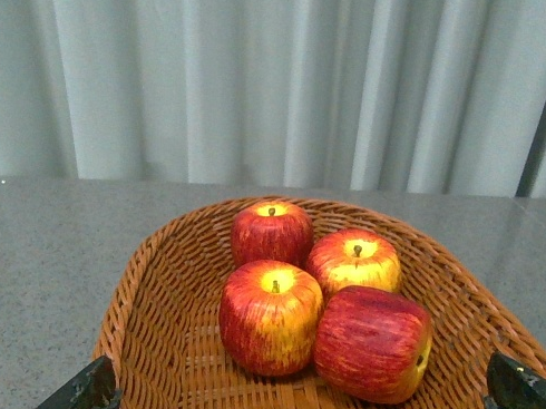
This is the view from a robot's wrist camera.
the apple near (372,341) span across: 7 centimetres.
